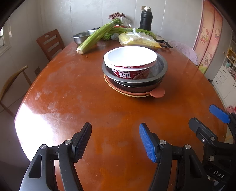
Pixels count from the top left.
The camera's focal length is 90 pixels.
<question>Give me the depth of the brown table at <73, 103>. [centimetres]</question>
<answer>19.3 cm.</answer>
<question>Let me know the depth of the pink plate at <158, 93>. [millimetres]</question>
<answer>174 mm.</answer>
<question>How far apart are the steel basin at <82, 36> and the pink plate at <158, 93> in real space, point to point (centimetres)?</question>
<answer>46.2 cm.</answer>
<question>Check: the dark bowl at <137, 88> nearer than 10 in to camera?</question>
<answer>Yep.</answer>
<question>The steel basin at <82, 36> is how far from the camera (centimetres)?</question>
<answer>37.2 cm.</answer>
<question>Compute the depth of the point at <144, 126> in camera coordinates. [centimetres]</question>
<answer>10.6 cm.</answer>
